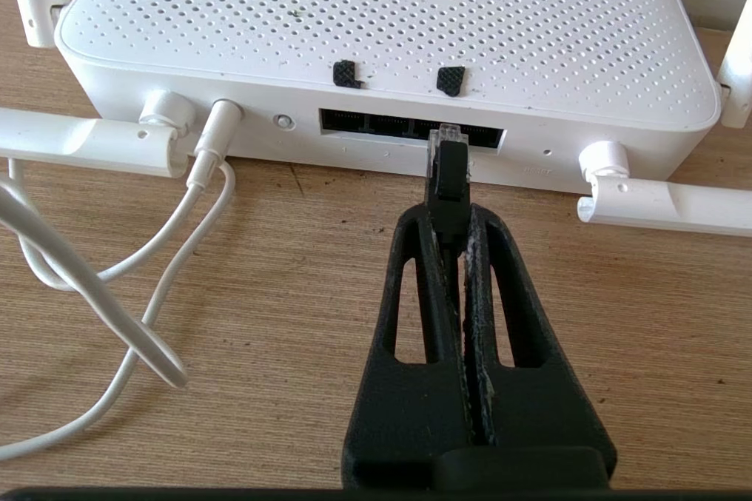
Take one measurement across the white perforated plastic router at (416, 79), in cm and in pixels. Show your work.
Real span ≈ 19.1 cm
Opposite edges: (78, 79), (713, 79)
Apparent span = 713 − 78 = 635 px
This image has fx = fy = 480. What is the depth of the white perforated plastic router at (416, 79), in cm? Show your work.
Depth = focal length × real span / apparent span = 480 × 19.1 / 635 = 14.4 cm
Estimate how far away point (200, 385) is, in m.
0.122
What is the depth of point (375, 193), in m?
0.158
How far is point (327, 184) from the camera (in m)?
0.159
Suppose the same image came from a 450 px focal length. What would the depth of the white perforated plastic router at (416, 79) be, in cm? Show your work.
Depth = focal length × real span / apparent span = 450 × 19.1 / 635 = 13.5 cm
